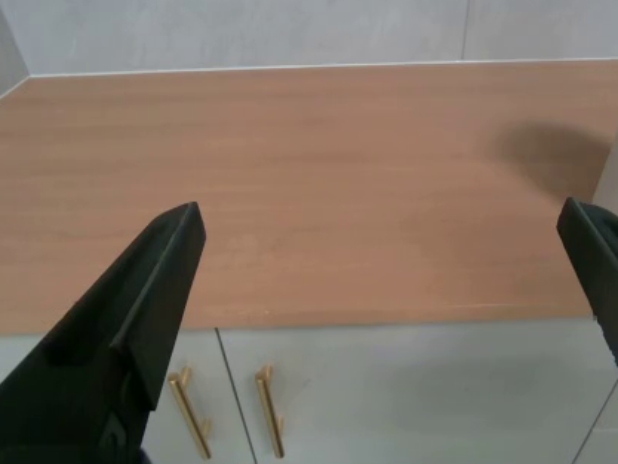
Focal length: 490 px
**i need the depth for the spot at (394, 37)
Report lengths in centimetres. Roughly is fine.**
83 centimetres

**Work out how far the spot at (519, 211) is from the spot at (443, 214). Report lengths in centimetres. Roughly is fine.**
8 centimetres

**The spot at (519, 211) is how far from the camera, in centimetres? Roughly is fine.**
48 centimetres

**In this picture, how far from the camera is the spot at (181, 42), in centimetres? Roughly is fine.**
86 centimetres

